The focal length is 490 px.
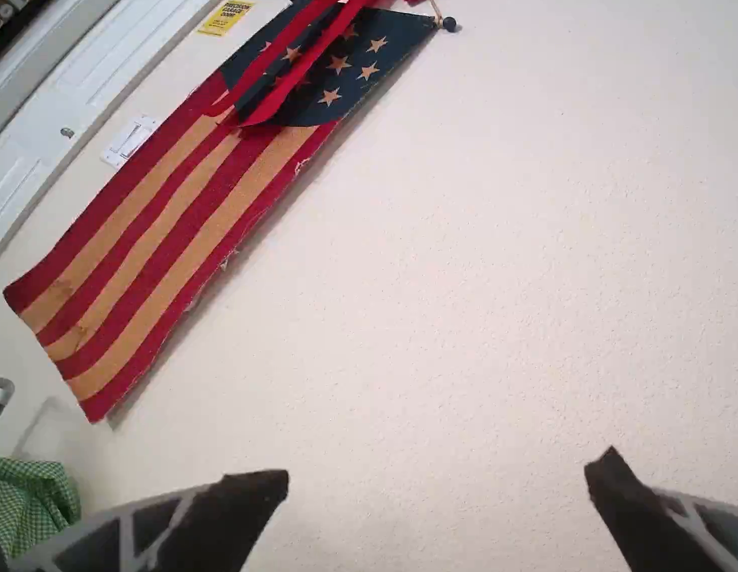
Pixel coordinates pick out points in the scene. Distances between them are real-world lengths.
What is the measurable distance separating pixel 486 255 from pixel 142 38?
4.310ft

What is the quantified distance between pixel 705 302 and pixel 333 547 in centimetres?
40.5

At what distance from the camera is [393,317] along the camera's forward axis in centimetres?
51.4

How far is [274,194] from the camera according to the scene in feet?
2.16

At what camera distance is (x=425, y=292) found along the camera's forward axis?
0.51 metres

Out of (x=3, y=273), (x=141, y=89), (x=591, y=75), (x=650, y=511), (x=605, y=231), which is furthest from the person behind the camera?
(x=141, y=89)

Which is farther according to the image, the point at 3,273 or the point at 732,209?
the point at 3,273

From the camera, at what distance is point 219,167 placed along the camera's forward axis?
0.74 metres

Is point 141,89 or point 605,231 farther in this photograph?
point 141,89

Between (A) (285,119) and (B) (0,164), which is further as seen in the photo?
(B) (0,164)

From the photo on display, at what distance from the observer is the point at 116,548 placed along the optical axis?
0.247 ft

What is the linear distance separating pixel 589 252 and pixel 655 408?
0.17m

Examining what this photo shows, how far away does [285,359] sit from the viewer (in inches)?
21.40

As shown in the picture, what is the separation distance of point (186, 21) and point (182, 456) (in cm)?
89.8

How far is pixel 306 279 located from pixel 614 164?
365 millimetres

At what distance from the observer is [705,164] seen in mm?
456

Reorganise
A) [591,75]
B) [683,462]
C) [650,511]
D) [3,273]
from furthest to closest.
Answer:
[3,273] → [591,75] → [683,462] → [650,511]

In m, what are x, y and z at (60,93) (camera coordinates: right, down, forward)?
(-0.907, -0.570, 1.432)

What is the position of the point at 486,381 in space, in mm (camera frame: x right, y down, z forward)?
(107, 86, 441)

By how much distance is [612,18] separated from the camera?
0.60 meters

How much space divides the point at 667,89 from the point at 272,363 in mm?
546

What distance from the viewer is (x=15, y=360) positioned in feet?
2.47

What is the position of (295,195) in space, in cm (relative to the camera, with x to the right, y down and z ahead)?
(-9.6, -11.9, 66.1)
